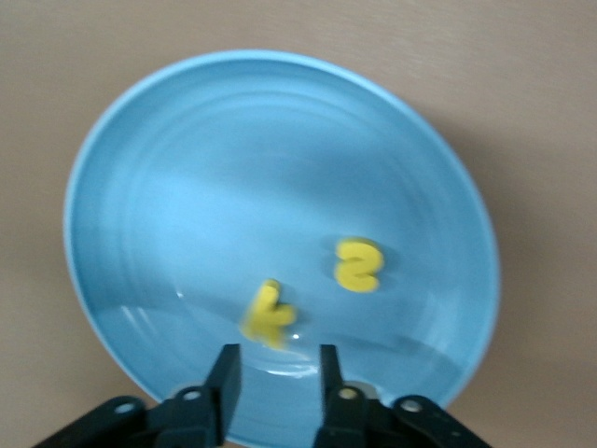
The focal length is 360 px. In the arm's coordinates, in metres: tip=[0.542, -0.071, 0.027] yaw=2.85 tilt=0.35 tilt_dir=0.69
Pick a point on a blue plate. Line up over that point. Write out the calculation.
Blue plate: at (225, 177)
Where the gripper would land: (290, 331)
Gap right in the image ≈ -0.028 m
Gap up in the image ≈ 0.080 m
Image right, in the arm's axes = (cos(yaw), sin(yaw)) = (cos(2.85), sin(2.85)) = (-0.958, 0.287)
Image up, in the arm's axes = (-sin(yaw), cos(yaw)) = (-0.287, -0.958)
Move = gap right × image right + gap up × image up = -0.028 × (-0.958, 0.287) + 0.080 × (-0.287, -0.958) = (0.004, -0.085) m
New position = tip + move = (0.542, -0.071) + (0.004, -0.085) = (0.546, -0.156) m
Length of the move = √(0.004² + (-0.085)²) = 0.085 m
Lined up before the move (within 0.02 m)? 0.085 ≥ 0.02, so no
